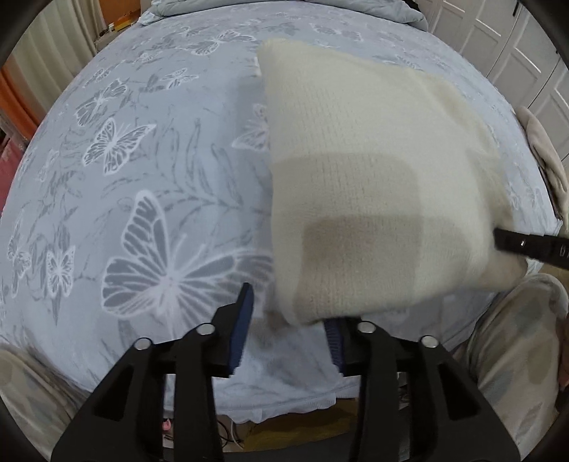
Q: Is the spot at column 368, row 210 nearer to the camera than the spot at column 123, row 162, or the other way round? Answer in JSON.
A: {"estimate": "spot at column 368, row 210"}
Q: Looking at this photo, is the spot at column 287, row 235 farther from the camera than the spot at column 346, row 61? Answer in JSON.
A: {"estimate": false}
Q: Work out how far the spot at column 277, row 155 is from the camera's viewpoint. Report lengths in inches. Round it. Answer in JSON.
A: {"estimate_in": 5}
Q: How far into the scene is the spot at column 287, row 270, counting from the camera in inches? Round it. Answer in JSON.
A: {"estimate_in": 4}
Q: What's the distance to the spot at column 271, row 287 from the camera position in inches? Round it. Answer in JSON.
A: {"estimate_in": 6}
